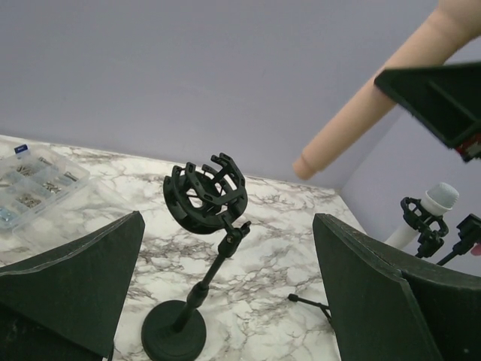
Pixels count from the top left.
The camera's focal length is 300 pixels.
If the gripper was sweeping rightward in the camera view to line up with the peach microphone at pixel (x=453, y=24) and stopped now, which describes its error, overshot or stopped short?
Stopped short

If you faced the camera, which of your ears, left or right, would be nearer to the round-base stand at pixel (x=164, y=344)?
Right

